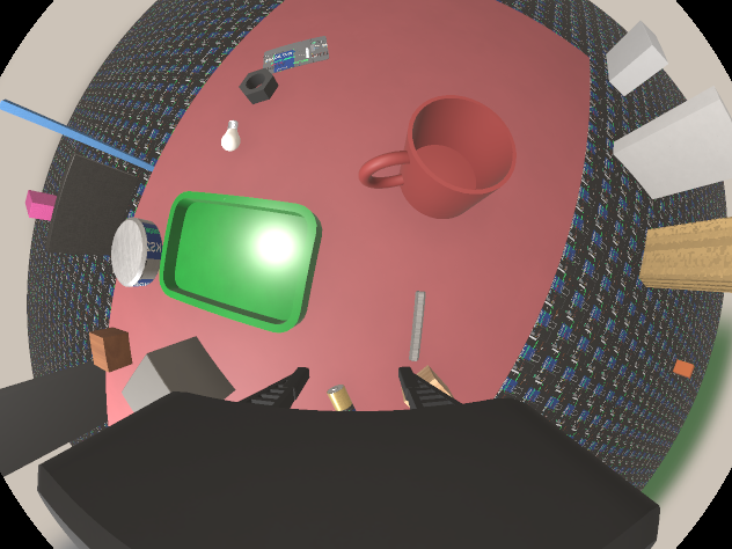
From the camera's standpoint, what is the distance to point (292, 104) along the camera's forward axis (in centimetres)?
23.6

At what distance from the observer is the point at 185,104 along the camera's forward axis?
1.165 metres

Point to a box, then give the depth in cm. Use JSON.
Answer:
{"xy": [176, 374], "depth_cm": 18.3}

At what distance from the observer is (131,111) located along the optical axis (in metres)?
1.200

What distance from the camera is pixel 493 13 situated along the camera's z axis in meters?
0.220

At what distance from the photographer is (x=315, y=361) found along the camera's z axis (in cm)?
23.8

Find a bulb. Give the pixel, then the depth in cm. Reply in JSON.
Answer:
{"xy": [231, 137], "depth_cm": 21.9}

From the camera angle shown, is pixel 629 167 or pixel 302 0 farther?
pixel 629 167

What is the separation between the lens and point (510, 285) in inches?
8.95

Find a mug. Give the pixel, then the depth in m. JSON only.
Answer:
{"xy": [452, 154], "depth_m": 0.225}

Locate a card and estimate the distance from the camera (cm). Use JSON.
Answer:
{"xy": [295, 55], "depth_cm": 23.5}

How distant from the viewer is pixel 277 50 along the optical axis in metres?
0.236

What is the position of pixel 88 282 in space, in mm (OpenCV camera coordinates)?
(-2277, 62, 1231)

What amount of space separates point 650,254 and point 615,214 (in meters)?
0.423

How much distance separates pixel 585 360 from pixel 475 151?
1.584 m

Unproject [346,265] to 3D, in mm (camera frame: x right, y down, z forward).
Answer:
(-17, -8, 235)

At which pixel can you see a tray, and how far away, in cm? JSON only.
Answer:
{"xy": [241, 257], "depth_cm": 23.7}

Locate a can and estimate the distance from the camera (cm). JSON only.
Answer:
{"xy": [137, 253], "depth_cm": 21.2}

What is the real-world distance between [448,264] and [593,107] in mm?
2080

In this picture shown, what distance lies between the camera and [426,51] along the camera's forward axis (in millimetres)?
228

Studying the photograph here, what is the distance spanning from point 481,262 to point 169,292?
323mm

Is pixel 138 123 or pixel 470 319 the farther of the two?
pixel 138 123
